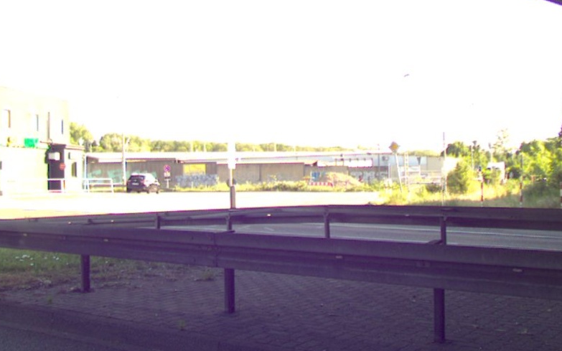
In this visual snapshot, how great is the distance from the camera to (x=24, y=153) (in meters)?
50.1

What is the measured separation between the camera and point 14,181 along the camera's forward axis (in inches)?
1907

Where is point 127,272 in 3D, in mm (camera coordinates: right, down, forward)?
(-2031, 1227, 9241)

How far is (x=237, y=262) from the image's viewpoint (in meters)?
6.01

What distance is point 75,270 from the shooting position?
916cm

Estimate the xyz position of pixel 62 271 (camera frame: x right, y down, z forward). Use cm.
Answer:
(-287, 122, 916)

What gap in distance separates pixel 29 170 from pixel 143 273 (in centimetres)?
4449

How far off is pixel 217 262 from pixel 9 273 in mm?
4358

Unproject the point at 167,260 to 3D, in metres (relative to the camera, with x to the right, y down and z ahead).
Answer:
(-1.04, 0.74, 6.46)

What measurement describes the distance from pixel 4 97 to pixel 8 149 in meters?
3.43

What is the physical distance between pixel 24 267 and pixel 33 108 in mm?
44924

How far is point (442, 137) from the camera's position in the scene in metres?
38.6

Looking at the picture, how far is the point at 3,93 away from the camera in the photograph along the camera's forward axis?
47544 millimetres

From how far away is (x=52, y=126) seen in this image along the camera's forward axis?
54.0 metres

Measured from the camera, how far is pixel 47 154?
53172 mm

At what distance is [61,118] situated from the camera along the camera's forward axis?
5542 cm
